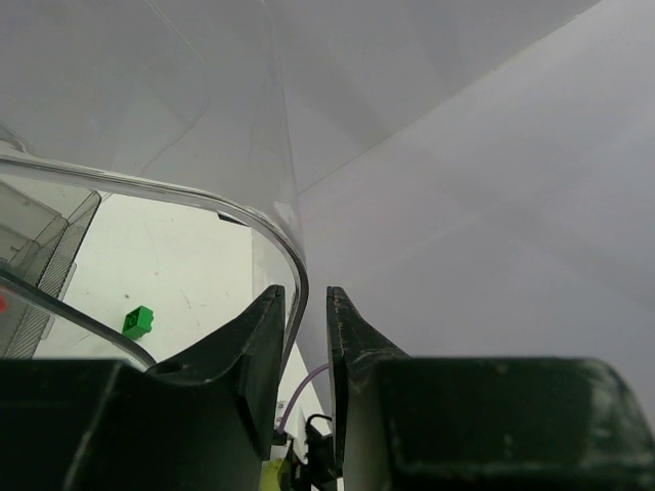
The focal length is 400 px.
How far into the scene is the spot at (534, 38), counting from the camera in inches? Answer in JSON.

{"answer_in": 29.6}

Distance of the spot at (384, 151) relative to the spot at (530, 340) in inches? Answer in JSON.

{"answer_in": 18.8}

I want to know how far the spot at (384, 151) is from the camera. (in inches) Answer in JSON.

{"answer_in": 34.8}

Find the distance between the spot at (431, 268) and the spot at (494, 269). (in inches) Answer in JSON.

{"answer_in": 4.7}

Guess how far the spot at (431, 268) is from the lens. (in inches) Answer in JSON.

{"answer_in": 32.0}

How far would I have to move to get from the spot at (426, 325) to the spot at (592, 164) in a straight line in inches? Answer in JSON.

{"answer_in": 16.5}

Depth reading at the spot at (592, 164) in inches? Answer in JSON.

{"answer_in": 27.7}

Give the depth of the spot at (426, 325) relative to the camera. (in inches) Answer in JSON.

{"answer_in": 31.7}

